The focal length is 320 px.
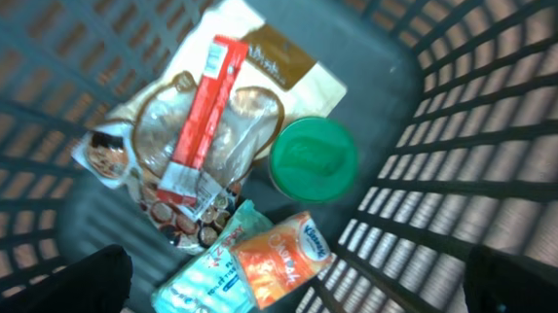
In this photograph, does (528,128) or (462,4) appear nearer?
(528,128)

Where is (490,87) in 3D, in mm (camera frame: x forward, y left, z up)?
(214, -149, 48)

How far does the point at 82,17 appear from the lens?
20.3cm

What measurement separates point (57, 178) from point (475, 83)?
344 millimetres

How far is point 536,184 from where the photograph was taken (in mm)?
136

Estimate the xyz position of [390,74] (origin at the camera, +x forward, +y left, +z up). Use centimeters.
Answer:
(32.9, -11.9, 8.7)

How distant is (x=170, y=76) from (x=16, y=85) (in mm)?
131

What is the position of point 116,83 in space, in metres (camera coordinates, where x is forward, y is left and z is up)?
(0.263, 0.133, 0.060)

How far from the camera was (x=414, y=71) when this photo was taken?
321 millimetres

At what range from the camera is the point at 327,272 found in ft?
0.902

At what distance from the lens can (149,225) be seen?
0.305 metres

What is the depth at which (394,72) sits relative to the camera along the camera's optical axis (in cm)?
33.0

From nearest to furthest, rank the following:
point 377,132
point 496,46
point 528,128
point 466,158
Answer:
point 528,128
point 466,158
point 496,46
point 377,132

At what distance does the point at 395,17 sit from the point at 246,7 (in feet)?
0.498

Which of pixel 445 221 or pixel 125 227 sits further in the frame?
pixel 125 227

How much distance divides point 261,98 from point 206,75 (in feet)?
0.172

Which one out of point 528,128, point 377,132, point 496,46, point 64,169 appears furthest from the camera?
point 377,132

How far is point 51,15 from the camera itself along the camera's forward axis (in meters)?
0.185

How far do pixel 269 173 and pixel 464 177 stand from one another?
0.578ft

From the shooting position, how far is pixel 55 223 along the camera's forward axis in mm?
283

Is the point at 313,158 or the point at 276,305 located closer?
the point at 313,158

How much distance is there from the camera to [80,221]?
0.299 meters

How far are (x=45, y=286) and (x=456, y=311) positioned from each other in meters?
0.150
